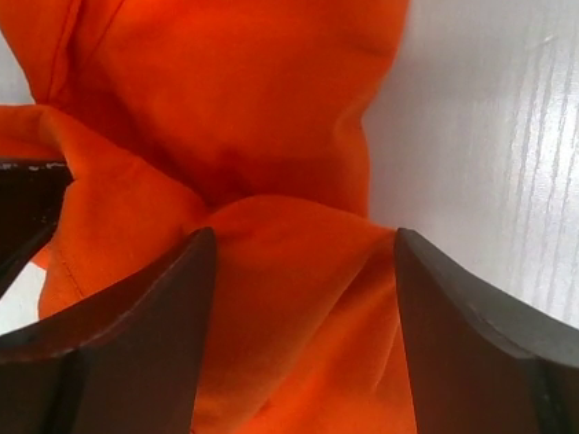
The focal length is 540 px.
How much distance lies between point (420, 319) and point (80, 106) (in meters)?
0.151

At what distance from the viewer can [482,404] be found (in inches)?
3.02

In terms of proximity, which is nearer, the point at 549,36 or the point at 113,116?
the point at 549,36

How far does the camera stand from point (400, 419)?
0.180m

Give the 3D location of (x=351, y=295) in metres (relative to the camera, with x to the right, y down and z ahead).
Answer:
(0.019, 0.024, 0.163)

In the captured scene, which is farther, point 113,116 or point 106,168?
point 113,116

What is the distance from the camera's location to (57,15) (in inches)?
7.36

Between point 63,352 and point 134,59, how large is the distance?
146mm

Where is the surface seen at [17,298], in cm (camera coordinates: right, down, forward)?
(-13.1, 3.9, 26.5)

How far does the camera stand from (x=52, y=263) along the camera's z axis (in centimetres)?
15.3

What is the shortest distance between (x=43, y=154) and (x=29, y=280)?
4.76 inches

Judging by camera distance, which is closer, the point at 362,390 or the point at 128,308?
the point at 128,308

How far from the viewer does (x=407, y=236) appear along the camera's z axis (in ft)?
0.449

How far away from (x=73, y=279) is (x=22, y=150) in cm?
4.3

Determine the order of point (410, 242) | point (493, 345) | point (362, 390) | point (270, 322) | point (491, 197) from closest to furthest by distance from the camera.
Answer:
point (493, 345)
point (410, 242)
point (270, 322)
point (362, 390)
point (491, 197)

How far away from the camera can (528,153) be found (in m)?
0.189

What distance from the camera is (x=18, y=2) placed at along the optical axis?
0.184 metres

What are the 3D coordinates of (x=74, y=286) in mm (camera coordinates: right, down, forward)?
(-59, 19, 151)

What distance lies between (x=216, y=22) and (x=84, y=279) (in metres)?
0.097

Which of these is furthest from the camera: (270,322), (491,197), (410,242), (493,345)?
(491,197)

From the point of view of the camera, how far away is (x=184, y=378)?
11.7 centimetres

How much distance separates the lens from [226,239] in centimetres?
15.9

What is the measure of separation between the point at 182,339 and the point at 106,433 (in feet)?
0.133
